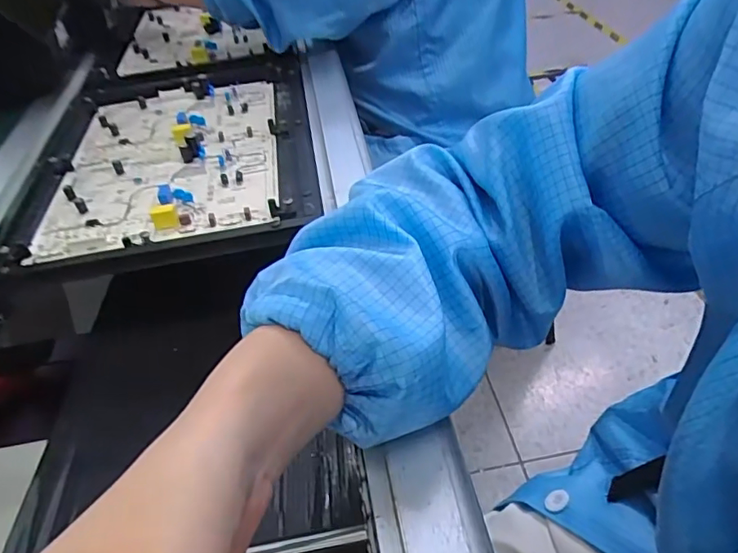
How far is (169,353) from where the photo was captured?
474 millimetres

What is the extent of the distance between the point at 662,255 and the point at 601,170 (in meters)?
0.06

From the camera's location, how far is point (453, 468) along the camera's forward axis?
250 mm

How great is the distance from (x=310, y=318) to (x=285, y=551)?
0.16m

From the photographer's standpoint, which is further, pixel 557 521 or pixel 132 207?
pixel 132 207

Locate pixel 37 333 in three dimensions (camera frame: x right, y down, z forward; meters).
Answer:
(-0.364, 0.063, 0.601)

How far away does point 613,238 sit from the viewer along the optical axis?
0.839 ft

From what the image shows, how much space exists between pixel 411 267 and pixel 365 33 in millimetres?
499

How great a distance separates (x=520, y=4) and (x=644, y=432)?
0.55 m

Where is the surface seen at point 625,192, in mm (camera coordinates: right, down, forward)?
(115, -37, 243)

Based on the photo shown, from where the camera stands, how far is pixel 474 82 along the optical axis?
0.73 m

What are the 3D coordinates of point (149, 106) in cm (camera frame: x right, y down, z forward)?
(-24.1, -18.6, 61.1)

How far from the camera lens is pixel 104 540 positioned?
0.16 m

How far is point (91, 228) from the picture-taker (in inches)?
17.30

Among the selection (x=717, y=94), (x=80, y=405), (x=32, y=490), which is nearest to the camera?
(x=717, y=94)

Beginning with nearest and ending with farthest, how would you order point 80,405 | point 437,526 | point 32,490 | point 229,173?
point 437,526
point 32,490
point 80,405
point 229,173

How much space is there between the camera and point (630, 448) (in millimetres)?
426

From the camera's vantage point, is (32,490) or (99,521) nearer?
(99,521)

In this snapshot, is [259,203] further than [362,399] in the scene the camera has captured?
Yes

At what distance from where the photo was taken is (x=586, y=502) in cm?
40.0

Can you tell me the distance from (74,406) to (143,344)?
0.230ft

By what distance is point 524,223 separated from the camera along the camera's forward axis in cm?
28.5

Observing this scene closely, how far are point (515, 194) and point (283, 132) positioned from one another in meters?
0.31
